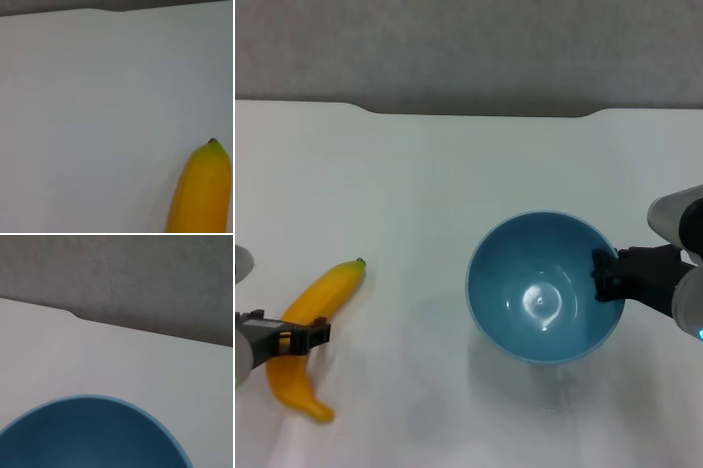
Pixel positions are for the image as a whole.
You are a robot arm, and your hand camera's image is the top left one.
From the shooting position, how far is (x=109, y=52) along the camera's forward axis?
404 millimetres

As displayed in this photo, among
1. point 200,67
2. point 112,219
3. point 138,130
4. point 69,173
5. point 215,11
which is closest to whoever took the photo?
point 112,219

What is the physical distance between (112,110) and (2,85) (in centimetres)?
14.2

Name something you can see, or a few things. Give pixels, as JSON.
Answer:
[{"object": "banana", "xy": [203, 194]}]

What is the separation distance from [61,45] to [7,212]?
0.845 feet

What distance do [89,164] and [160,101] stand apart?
0.375 feet

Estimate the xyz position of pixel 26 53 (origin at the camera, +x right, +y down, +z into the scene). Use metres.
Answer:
(-0.124, -0.087, 0.405)

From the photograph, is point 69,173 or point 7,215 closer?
point 7,215

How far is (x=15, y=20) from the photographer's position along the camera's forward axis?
0.469 metres

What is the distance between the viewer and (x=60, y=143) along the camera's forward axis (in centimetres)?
28.6

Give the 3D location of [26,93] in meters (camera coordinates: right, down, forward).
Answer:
(-0.105, -0.026, 0.342)

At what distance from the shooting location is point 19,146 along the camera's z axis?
28.4cm

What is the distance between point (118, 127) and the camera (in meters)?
0.300

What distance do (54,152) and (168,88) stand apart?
15.3 cm

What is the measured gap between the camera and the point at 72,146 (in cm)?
28.2

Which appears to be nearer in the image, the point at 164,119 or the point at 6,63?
the point at 164,119

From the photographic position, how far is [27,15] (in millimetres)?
480

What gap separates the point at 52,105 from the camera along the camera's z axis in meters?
0.327
